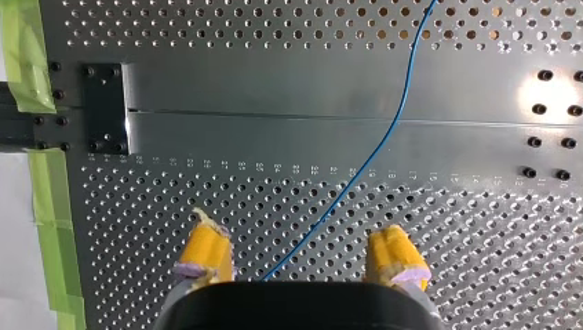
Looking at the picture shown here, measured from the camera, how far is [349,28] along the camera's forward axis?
399 millimetres

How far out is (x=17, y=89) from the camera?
476mm

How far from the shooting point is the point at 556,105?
0.38 metres

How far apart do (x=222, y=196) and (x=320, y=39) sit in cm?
19.7

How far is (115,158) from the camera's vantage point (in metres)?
0.48

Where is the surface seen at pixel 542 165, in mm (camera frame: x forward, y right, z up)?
(393, 237, 0)

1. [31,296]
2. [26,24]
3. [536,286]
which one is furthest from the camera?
[31,296]

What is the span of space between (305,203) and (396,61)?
171 millimetres

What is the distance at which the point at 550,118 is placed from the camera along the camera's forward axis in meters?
0.38

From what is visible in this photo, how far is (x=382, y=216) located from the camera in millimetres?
433

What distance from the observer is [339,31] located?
40.2cm

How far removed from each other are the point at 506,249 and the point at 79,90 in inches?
19.07

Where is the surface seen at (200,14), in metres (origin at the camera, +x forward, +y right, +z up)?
(0.422, -0.091, 0.151)

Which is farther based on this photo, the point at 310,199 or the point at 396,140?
the point at 310,199

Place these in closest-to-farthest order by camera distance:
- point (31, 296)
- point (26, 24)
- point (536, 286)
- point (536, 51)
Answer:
1. point (536, 51)
2. point (536, 286)
3. point (26, 24)
4. point (31, 296)

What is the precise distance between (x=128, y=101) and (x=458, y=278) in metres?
0.40

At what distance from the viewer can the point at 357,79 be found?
40.8cm

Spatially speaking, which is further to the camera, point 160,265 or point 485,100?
point 160,265

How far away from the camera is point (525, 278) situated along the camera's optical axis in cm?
42.0

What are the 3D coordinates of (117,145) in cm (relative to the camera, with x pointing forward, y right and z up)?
(46.5, -19.3, 2.1)

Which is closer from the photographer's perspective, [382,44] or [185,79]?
[382,44]

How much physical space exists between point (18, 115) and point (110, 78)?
139 mm

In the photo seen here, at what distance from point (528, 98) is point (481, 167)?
74 millimetres
